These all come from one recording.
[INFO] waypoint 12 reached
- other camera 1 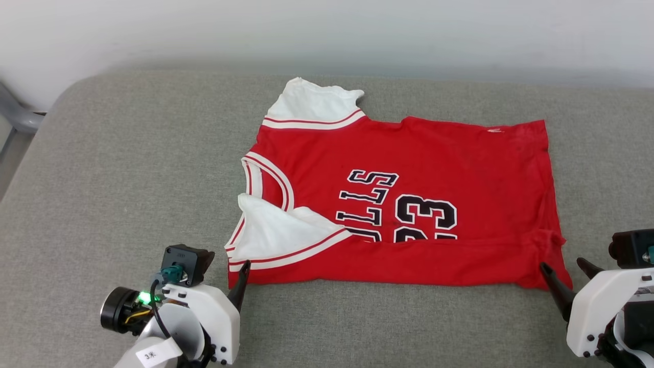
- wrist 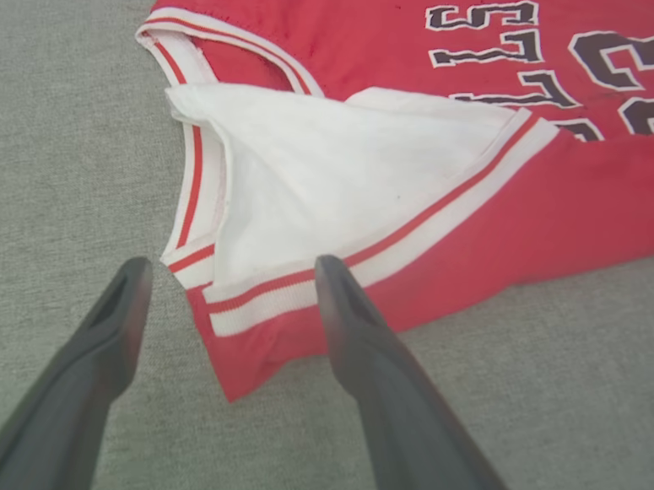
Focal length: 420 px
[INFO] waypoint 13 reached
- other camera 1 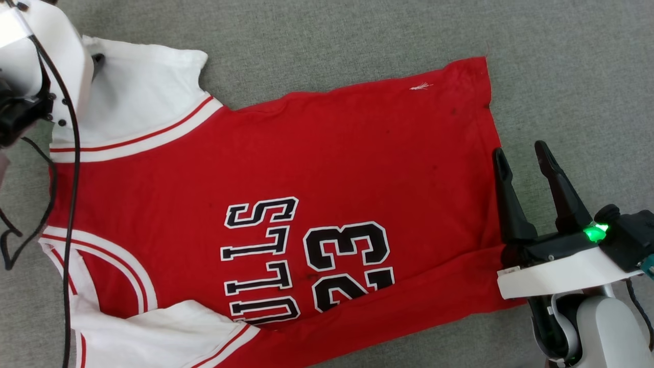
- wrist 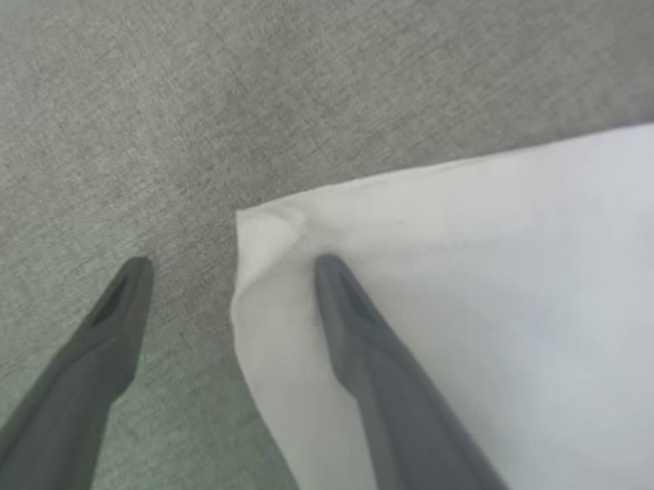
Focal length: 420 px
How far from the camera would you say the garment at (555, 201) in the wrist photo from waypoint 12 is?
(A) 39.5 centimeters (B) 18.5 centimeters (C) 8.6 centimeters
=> B
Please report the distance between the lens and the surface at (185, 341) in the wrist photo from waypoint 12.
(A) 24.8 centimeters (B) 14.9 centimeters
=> B
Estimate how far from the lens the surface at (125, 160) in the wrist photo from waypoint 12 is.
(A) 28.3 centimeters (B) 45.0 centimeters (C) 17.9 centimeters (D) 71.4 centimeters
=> C
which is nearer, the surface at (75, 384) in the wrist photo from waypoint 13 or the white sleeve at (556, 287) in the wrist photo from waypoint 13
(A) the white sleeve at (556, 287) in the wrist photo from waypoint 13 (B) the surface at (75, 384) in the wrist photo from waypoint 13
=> B
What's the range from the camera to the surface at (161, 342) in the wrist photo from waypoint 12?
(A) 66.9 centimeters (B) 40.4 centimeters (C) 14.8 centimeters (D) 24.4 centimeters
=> C
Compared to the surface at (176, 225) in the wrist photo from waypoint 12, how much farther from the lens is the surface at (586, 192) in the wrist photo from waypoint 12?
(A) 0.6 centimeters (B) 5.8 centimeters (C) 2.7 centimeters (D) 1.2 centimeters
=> C
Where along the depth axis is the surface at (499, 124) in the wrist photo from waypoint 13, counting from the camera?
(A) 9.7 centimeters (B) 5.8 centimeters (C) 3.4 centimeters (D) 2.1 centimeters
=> A
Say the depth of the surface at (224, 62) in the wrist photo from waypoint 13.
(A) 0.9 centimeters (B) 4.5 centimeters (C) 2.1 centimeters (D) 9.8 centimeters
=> D
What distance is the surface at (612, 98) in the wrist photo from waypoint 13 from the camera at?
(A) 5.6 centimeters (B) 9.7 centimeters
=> B
